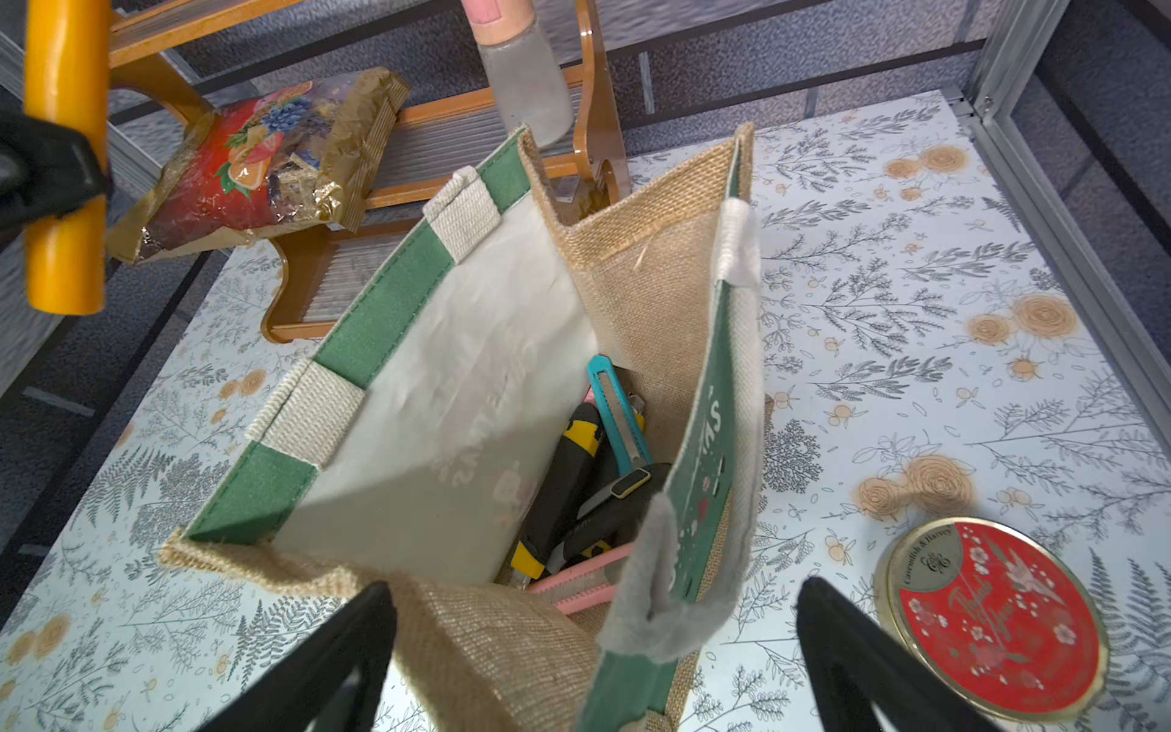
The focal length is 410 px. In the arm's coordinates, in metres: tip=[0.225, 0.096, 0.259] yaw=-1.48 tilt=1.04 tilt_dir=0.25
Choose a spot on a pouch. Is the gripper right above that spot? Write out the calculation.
Pouch: at (443, 393)
Going straight down, the gripper lands at: (602, 606)
Error right in the image ≈ -0.119 m
Error up in the image ≈ 0.114 m
Image right, in the arm's axes = (cos(yaw), sin(yaw)) = (cos(-1.48), sin(-1.48)) = (0.091, -0.996)
Image up, in the arm's axes = (-sin(yaw), cos(yaw)) = (0.996, 0.091)
Move = error right · image right + error up · image up = -0.119 · (0.091, -0.996) + 0.114 · (0.996, 0.091) = (0.103, 0.129) m
Target = tip + move = (0.225, 0.096) + (0.103, 0.129) = (0.328, 0.225) m
Length of the move = √(0.103² + 0.129²) = 0.165 m
Lined up (within 0.02 m)? 0.165 ≥ 0.02, so no
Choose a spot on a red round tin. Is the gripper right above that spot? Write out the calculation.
Red round tin: at (995, 618)
Going straight down, the gripper lands at: (602, 606)
Error right in the image ≈ 0.183 m
Error up in the image ≈ 0.007 m (as if seen from straight overhead; perspective puts the point's pixel below the landing spot)
Image right, in the arm's axes = (cos(yaw), sin(yaw)) = (cos(-1.48), sin(-1.48)) = (0.091, -0.996)
Image up, in the arm's axes = (-sin(yaw), cos(yaw)) = (0.996, 0.091)
Move = error right · image right + error up · image up = 0.183 · (0.091, -0.996) + 0.007 · (0.996, 0.091) = (0.024, -0.182) m
Target = tip + move = (0.225, 0.096) + (0.024, -0.182) = (0.249, -0.086) m
Length of the move = √(0.024² + (-0.182)²) = 0.184 m
Lined up (within 0.02 m)? 0.184 ≥ 0.02, so no
